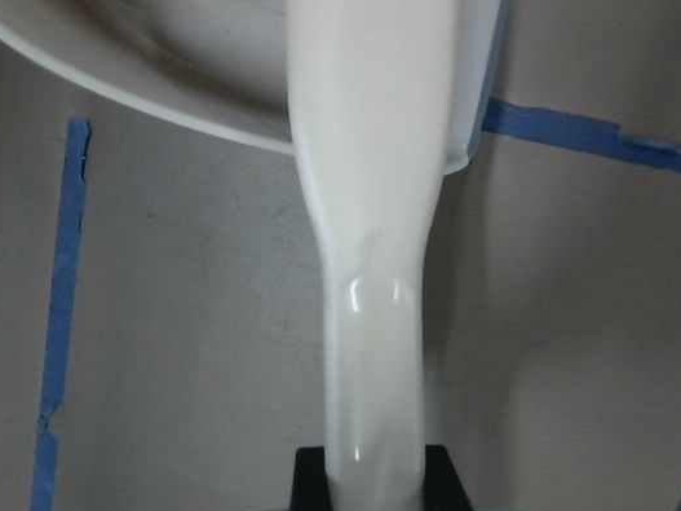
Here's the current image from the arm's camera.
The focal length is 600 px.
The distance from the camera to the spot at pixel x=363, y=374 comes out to 0.139 m.
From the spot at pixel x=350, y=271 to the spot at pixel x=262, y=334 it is 0.094 m.
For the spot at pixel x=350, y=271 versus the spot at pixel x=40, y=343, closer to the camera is the spot at pixel x=350, y=271.
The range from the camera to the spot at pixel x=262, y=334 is 0.226 m.
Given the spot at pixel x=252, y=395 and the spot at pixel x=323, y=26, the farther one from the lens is the spot at pixel x=252, y=395.
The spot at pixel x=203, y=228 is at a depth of 0.221 m.
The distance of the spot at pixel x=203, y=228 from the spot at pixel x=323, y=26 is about 0.101 m.
